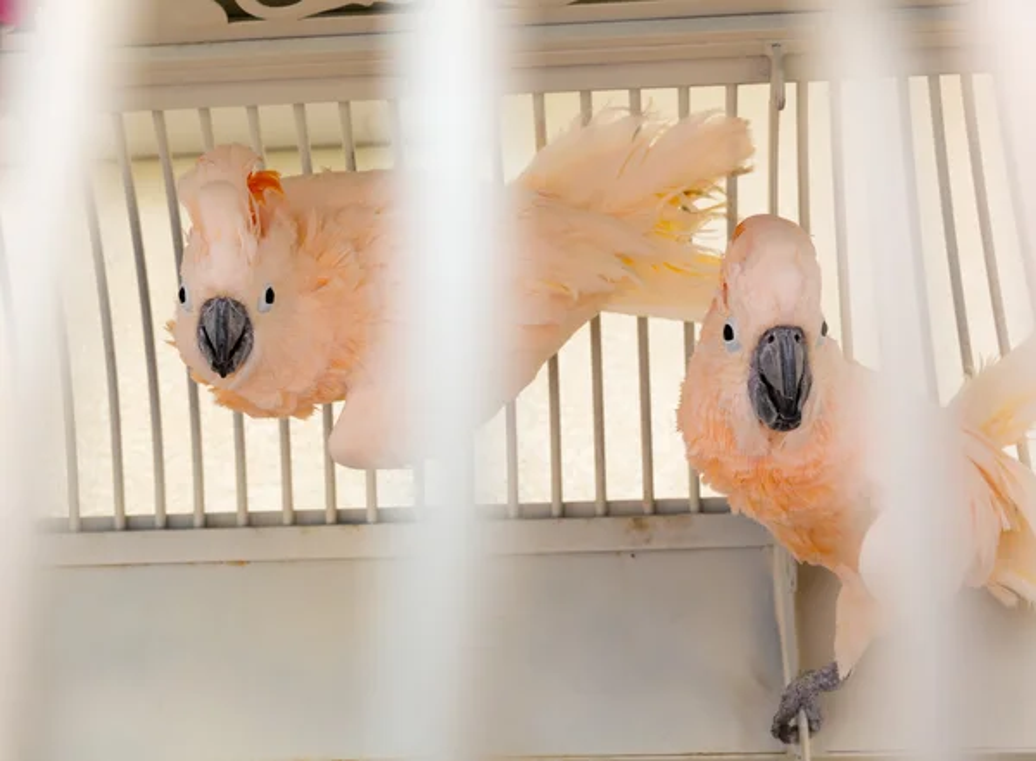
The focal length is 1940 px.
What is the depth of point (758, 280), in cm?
102.1
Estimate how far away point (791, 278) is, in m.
1.013
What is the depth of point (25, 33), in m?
0.952
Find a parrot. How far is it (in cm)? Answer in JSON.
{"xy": [347, 270], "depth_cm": 112.6}
